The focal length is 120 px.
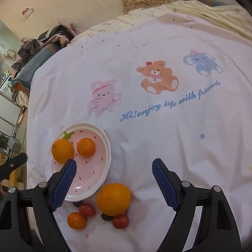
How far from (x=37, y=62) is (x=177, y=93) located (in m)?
0.702

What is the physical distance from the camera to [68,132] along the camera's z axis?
30.0cm

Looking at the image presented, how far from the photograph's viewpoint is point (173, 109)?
0.794ft

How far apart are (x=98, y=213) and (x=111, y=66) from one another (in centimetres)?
44.6

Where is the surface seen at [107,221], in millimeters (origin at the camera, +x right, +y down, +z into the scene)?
(-30, 185, 175)

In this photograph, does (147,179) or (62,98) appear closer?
(147,179)

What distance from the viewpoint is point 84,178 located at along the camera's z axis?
0.797ft

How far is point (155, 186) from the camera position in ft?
0.614

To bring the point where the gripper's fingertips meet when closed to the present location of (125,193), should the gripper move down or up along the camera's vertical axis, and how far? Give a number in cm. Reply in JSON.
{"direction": "down", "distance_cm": 7.2}

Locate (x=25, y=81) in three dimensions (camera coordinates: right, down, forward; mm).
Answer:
(-452, -215, 374)

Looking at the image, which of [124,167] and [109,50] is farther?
[109,50]

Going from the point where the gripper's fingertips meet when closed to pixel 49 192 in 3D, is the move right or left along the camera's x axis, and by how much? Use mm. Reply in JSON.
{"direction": "left", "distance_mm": 40}

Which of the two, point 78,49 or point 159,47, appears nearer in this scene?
point 159,47

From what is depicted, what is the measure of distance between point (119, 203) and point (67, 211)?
0.154 m

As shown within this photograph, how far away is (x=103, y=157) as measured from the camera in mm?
249

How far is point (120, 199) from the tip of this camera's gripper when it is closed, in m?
0.087

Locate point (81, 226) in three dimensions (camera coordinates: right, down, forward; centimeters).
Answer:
(-8.3, 20.5, 16.6)

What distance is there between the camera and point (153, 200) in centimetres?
17.4

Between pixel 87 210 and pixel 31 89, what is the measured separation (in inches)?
21.27

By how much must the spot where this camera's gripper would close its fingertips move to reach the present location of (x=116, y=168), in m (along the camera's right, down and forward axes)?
(-0.006, 0.046, 0.102)

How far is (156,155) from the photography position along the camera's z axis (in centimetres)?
21.1

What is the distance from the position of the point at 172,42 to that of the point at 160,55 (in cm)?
10.6

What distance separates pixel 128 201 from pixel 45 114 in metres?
0.408

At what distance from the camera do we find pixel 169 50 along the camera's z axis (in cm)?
33.5

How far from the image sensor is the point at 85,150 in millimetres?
248

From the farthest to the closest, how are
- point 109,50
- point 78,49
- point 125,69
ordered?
1. point 78,49
2. point 109,50
3. point 125,69

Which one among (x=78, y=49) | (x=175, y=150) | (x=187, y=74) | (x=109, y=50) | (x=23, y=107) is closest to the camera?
(x=175, y=150)
